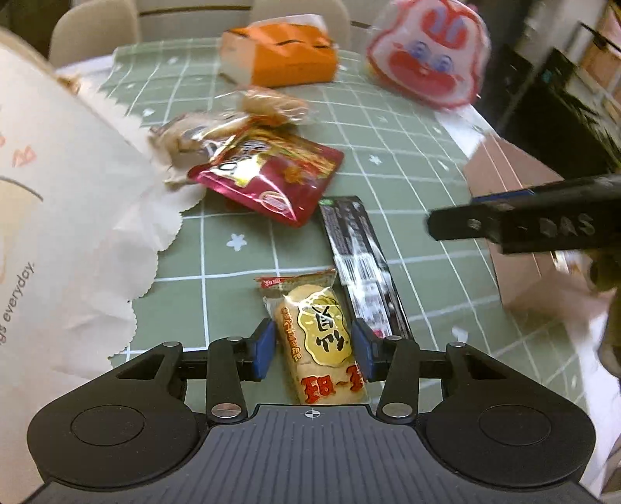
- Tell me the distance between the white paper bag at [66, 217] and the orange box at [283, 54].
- Approximately 313 millimeters
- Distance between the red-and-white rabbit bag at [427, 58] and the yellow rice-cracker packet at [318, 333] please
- Approximately 463 millimeters
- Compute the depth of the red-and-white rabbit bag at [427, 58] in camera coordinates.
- Approximately 363 millimeters
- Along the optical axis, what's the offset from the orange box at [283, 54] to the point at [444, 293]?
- Approximately -87 millimeters
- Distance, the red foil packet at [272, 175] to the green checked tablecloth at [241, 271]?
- Approximately 76 millimeters
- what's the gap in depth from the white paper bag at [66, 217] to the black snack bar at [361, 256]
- Approximately 78 millimeters
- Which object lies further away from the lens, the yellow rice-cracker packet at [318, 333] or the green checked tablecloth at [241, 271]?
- The green checked tablecloth
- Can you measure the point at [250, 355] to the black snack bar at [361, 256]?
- Approximately 124 millimeters
